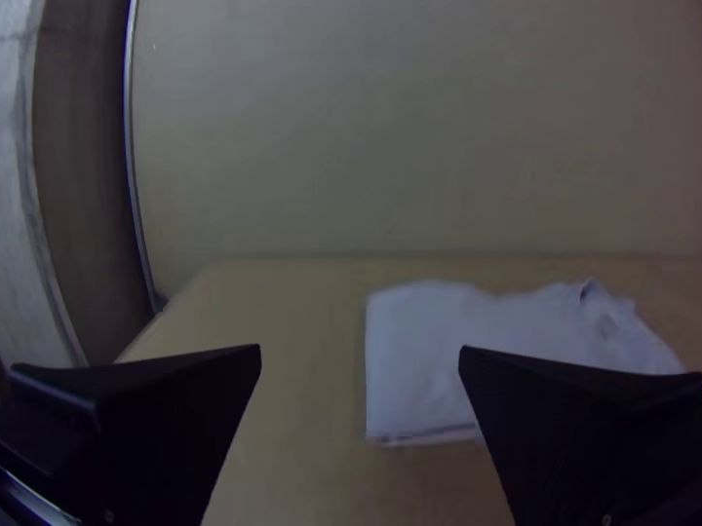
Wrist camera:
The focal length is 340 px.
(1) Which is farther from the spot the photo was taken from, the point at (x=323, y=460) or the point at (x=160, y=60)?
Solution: the point at (x=160, y=60)
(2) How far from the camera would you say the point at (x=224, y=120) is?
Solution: 50.4 centimeters
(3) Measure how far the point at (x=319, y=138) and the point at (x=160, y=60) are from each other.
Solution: 34.3 centimeters
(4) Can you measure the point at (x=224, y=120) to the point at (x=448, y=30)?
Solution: 40.5 centimeters
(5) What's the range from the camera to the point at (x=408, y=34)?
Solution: 45.2 centimeters
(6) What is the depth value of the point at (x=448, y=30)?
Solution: 44.6 centimeters
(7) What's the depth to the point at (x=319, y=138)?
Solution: 51.9 centimeters
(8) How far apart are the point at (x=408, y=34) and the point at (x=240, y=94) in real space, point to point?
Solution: 29.3 centimeters
